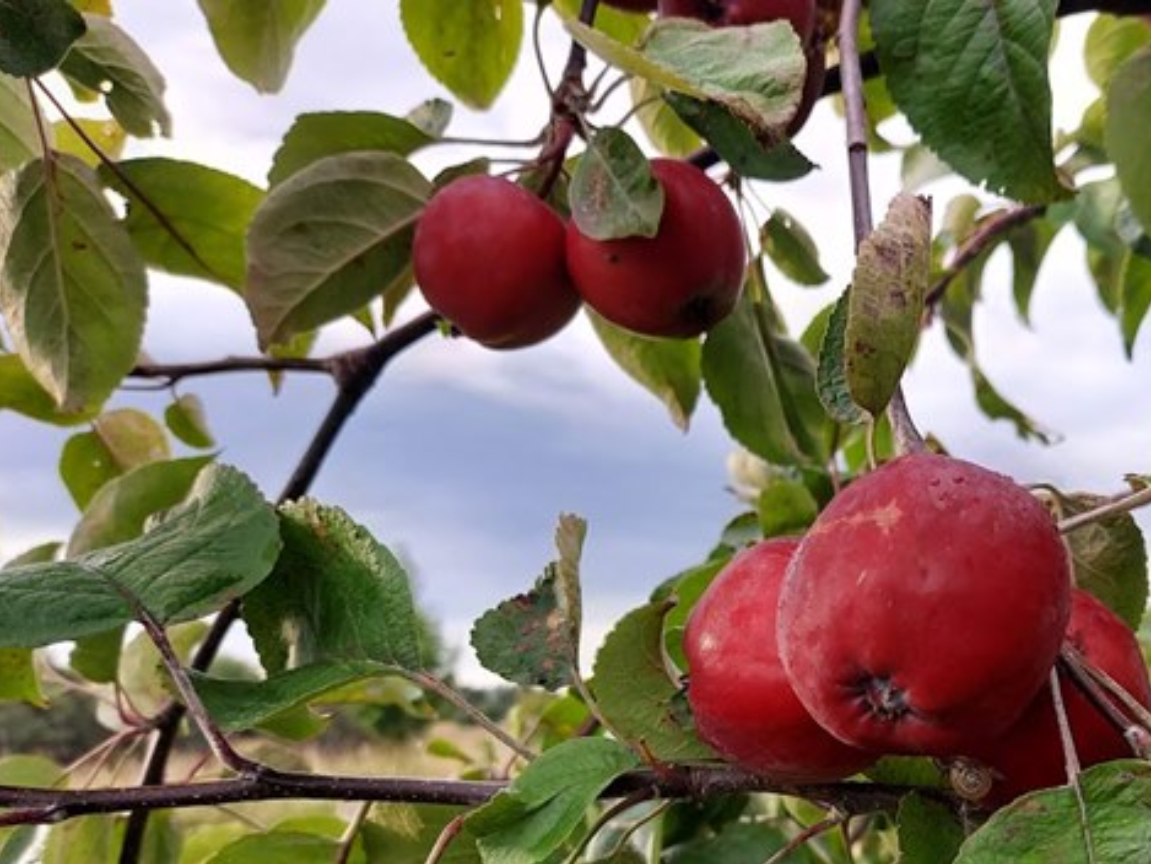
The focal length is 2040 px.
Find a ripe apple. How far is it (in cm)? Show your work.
Location: (923, 607)
Endpoints: (840, 737), (1009, 479)
Apparent span = sqrt((1009 - 840)**2 + (737 - 479)**2) = 308 px
Physical span ~ 4.8 cm
Distance from the camera = focal length * physical span / apparent span = 2040 * 4.8 / 308 = 31.8 cm
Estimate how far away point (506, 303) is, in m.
0.519
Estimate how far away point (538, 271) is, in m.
0.520
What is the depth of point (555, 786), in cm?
37.4
